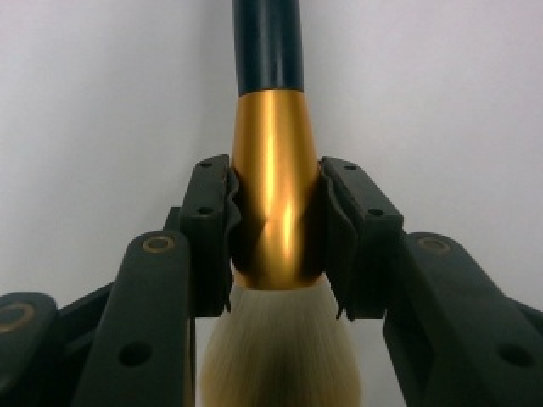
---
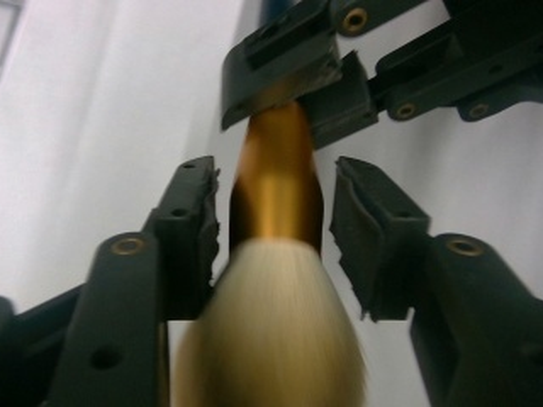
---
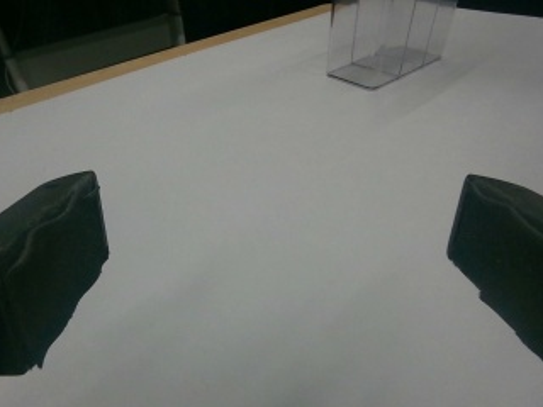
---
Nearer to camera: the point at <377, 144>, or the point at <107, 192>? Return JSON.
{"value": "point at <107, 192>"}
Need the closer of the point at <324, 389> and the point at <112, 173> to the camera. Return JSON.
{"value": "point at <324, 389>"}
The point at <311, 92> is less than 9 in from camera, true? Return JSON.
{"value": false}
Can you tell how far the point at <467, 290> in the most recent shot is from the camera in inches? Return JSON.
{"value_in": 7.2}
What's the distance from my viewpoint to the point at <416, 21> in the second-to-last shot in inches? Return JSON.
{"value_in": 7.2}
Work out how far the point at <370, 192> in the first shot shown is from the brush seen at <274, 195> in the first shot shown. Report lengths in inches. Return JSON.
{"value_in": 0.8}
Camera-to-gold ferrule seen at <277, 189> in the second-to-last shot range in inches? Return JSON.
{"value_in": 3.3}
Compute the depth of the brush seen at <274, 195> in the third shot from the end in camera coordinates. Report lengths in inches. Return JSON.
{"value_in": 3.3}
